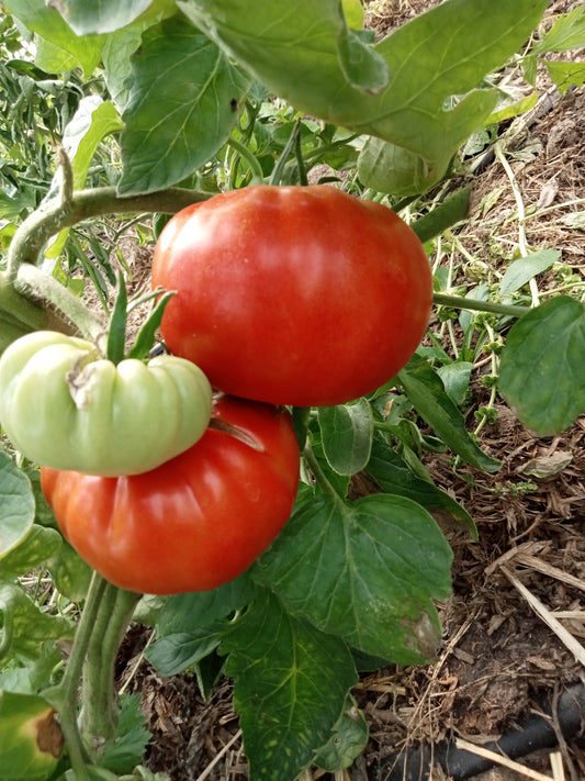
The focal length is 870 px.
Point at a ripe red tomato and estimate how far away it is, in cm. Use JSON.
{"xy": [293, 292], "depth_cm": 27.2}
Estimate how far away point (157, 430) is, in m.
0.245
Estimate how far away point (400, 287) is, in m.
0.284
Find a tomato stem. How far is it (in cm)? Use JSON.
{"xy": [88, 211], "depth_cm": 31.4}
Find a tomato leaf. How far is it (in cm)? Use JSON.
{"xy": [363, 573], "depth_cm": 32.6}
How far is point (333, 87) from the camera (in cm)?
24.0
